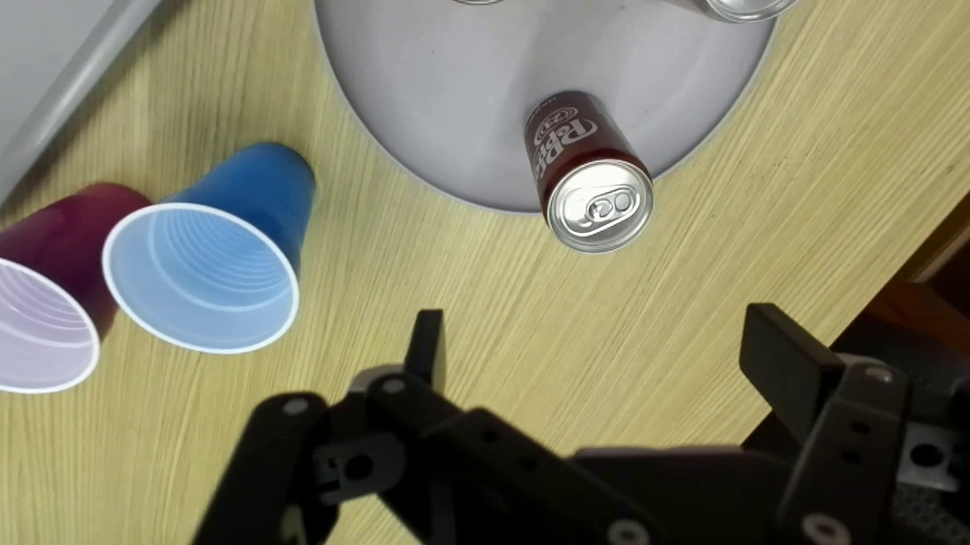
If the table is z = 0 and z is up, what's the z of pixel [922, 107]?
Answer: ~0.000 m
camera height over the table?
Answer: ~0.351 m
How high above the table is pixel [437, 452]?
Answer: ~0.289 m
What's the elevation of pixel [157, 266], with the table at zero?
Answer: ~0.089 m
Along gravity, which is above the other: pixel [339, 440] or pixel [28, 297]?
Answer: pixel [339, 440]
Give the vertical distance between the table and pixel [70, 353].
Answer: ~0.094 m
